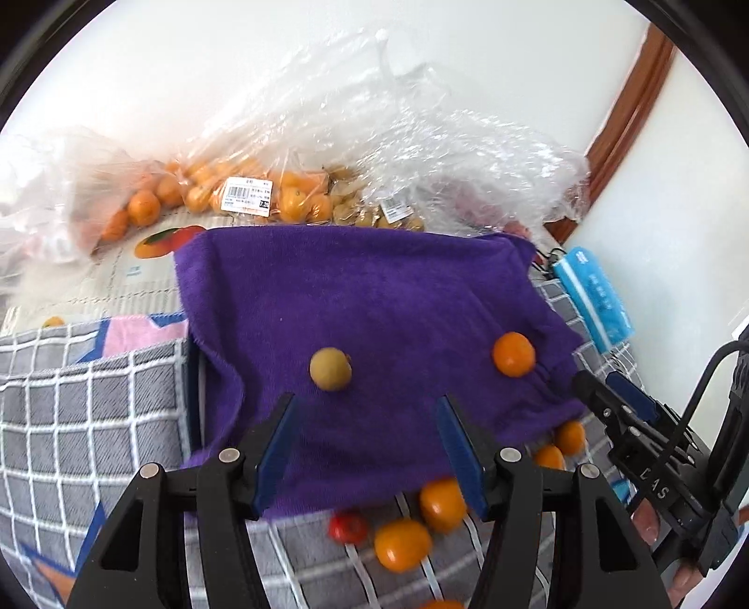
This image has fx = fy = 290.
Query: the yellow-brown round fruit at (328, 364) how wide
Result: About 2.5cm.
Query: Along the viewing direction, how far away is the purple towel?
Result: About 25.5cm.
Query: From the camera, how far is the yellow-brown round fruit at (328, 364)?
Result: About 17.5cm.
